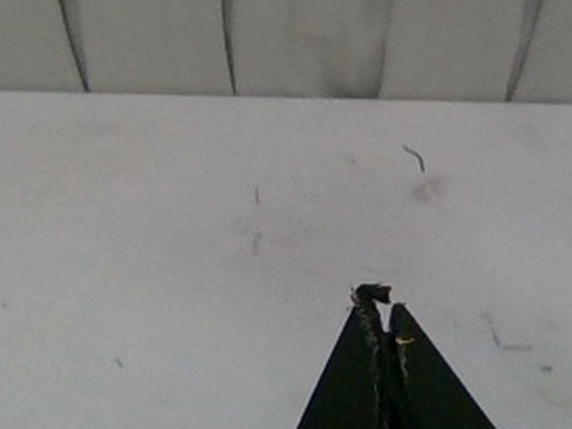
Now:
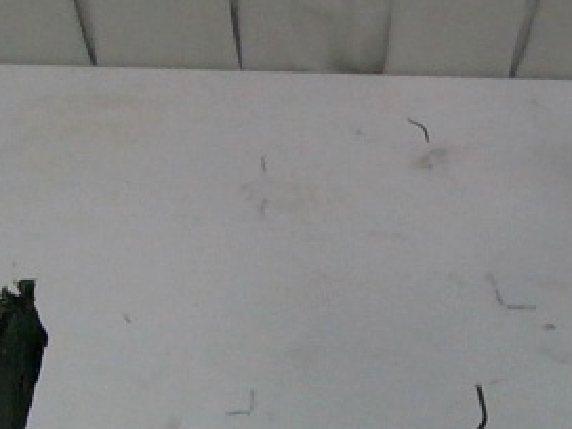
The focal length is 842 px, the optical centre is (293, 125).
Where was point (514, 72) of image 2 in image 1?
[510, 97]
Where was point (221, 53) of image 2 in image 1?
[215, 78]
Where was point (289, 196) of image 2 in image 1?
[283, 229]
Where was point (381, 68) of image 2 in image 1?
[376, 93]
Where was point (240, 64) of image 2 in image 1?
[234, 89]
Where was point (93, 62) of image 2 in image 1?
[85, 88]
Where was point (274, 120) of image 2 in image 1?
[268, 148]
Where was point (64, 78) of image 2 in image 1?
[55, 104]
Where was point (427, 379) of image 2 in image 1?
hidden
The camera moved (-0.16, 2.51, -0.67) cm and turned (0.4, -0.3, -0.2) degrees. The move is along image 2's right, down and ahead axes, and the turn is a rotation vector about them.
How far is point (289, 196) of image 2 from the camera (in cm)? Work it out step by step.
In image 1: (283, 229)
Lens distortion: small
Corrected for the turn = (283, 229) rotated by (-0.4, 0.3, 0.2) degrees = (287, 235)
Shift in y = 235 - 196 = 39 px
Pixels from centre = 235 - 125 = 110 px
Depth = (focal length · move down - pixels from centre · move ahead) / shift = (842 · 2.51 - 110 · (-0.67)) / 39 = (2113.42 - (-73.7)) / 39 = 2187.12 / 39 = 56.1 cm
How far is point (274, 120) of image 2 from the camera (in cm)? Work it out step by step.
In image 1: (268, 148)
Lens distortion: small
Corrected for the turn = (268, 148) rotated by (-0.4, 0.3, 0.2) degrees = (272, 154)
Shift in y = 154 - 120 = 34 px
Pixels from centre = 154 - 125 = 29 px
Depth = (focal length · move down - pixels from centre · move ahead) / shift = (842 · 2.51 - 29 · (-0.67)) / 34 = (2113.42 - (-19.43)) / 34 = 2132.85 / 34 = 62.7 cm
